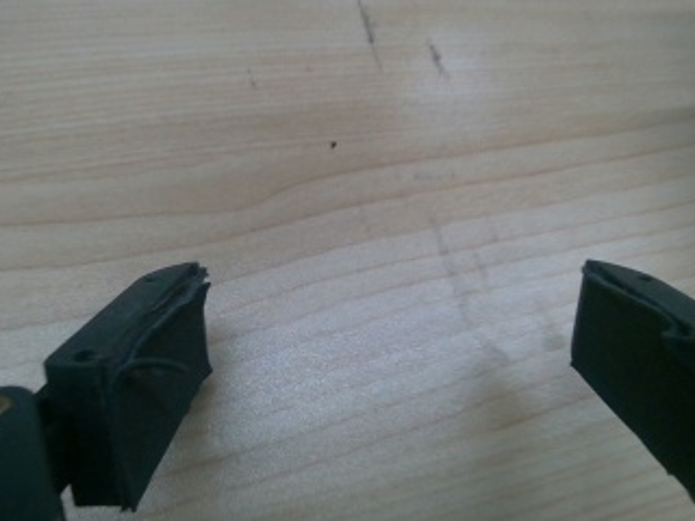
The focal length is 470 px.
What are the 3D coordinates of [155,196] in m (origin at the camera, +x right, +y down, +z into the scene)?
(-0.050, -0.017, 0.122)

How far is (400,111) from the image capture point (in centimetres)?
14.7

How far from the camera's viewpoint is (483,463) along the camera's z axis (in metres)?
0.10

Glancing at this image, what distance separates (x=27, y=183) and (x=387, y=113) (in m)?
0.10

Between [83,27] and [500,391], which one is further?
[83,27]

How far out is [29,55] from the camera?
0.14m

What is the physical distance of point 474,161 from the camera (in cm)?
14.2

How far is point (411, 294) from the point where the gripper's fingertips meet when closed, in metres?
0.01

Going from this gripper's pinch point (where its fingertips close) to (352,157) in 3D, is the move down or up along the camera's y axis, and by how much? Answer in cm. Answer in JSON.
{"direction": "up", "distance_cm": 3.6}

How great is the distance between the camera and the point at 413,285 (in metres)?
0.12

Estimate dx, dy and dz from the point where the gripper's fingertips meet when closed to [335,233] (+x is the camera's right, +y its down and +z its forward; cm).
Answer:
(-1.2, -1.4, 1.2)

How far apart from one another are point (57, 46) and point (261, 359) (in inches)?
4.61

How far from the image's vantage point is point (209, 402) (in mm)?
103

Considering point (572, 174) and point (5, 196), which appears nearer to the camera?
point (5, 196)

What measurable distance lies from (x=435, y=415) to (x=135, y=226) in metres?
0.09

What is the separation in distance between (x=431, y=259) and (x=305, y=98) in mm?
64

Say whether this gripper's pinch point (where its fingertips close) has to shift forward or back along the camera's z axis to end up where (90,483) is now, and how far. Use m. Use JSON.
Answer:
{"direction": "back", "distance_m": 0.049}

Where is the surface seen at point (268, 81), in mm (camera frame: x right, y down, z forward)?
(-25, -56, 146)

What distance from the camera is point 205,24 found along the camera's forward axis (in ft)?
0.51

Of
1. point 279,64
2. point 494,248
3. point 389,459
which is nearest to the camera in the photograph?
point 389,459

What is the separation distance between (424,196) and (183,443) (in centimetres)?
8.8

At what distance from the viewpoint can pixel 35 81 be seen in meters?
0.13

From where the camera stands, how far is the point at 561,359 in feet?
0.39

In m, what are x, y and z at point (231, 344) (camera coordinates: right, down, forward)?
(-0.027, 0.019, 0.108)

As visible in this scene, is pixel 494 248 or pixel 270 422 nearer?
pixel 270 422

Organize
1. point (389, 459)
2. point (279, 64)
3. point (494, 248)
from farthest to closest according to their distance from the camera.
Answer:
1. point (279, 64)
2. point (494, 248)
3. point (389, 459)
